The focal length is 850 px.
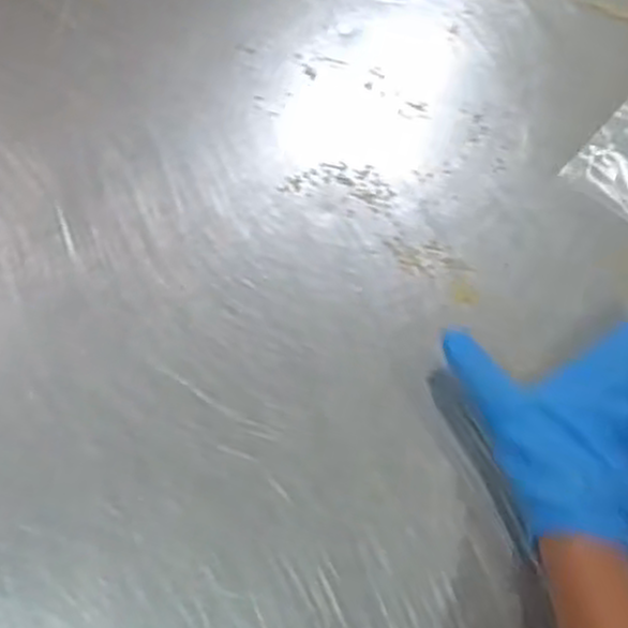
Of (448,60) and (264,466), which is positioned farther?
(448,60)

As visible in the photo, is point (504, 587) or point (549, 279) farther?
point (549, 279)

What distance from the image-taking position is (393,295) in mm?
572

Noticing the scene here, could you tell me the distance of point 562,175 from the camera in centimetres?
59.8

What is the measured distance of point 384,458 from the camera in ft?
1.786

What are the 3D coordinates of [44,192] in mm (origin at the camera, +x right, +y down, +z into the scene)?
(-192, -86, 578)

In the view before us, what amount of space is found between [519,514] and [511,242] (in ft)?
0.594

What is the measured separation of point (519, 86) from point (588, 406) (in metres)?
0.233

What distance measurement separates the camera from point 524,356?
0.566 meters

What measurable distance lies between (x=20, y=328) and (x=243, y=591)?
0.218 m

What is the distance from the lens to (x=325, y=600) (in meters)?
0.516

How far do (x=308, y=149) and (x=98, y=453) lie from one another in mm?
253

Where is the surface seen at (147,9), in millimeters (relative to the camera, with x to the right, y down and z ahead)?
(-130, -236, 629)

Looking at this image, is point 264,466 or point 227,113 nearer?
point 264,466

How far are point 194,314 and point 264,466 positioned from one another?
108 millimetres

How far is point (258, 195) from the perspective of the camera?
0.585m

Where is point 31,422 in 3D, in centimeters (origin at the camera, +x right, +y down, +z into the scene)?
(-18.1, 6.9, 53.1)

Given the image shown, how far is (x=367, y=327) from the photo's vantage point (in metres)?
0.568

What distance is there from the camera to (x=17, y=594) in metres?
0.504

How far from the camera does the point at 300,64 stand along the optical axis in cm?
61.8

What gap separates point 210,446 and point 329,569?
10.2cm
